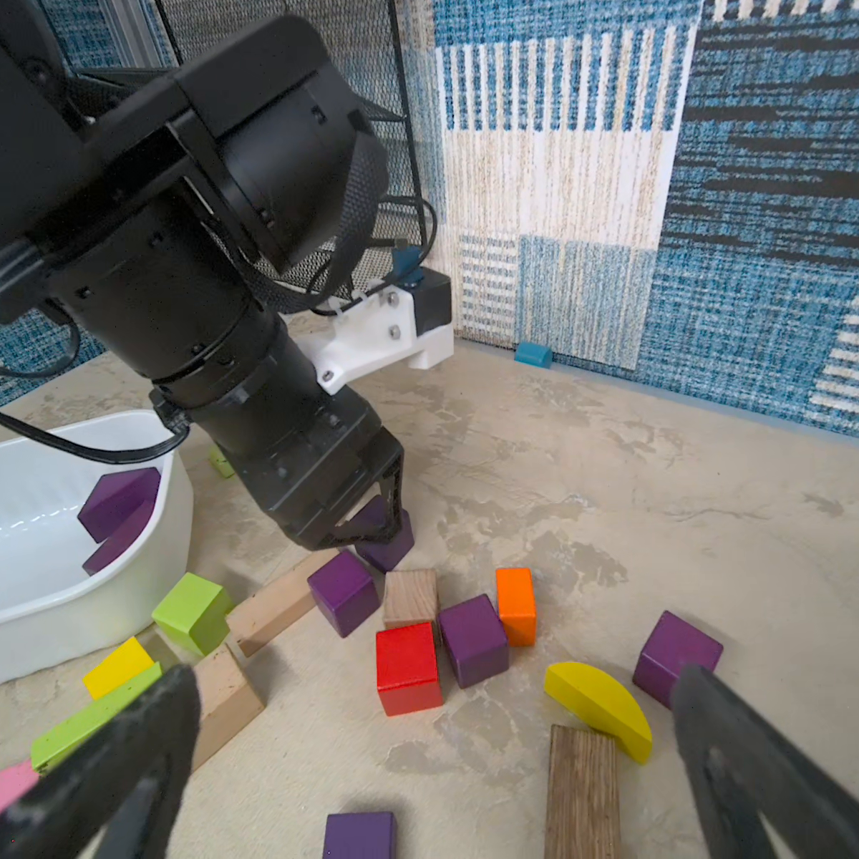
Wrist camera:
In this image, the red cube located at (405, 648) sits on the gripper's left.
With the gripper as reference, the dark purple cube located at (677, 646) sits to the right.
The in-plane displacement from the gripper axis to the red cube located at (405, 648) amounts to 1.9 cm to the left and 12.1 cm down.
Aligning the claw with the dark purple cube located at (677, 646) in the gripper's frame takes 11.7 cm to the right and 10.9 cm down.
